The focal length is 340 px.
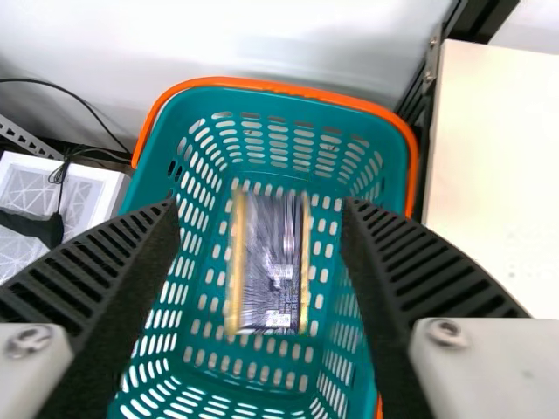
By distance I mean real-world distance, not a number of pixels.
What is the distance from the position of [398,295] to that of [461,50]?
33.8cm

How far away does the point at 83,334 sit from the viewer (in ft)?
0.237

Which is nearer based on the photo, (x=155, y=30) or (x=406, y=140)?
(x=406, y=140)

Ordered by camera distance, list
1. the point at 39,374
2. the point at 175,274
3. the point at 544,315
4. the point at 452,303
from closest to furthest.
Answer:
1. the point at 39,374
2. the point at 452,303
3. the point at 544,315
4. the point at 175,274

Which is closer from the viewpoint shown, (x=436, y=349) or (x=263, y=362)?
(x=436, y=349)

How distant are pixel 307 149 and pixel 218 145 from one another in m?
0.124

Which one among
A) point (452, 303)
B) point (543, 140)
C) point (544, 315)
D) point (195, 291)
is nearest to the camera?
point (452, 303)

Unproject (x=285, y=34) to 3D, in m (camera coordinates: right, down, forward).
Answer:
(0.007, -0.215, 0.429)

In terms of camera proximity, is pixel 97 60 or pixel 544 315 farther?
pixel 97 60

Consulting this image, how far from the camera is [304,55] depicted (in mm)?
461

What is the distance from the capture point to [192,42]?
1.578 ft

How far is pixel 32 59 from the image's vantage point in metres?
0.643

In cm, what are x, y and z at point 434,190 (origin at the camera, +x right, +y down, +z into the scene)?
(13.5, -1.2, 29.6)

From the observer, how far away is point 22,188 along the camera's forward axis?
626 mm

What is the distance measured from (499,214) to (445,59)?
0.519 feet

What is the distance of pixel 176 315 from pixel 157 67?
401 mm

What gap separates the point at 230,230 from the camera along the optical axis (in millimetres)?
527

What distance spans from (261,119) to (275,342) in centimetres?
30.7

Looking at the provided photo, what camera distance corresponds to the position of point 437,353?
0.064 metres

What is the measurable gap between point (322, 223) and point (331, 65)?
0.749 feet

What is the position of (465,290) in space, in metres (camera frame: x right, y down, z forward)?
(0.045, 0.021, 0.082)

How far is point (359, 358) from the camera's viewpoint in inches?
12.53

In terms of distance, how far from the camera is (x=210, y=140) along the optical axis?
1.501 ft
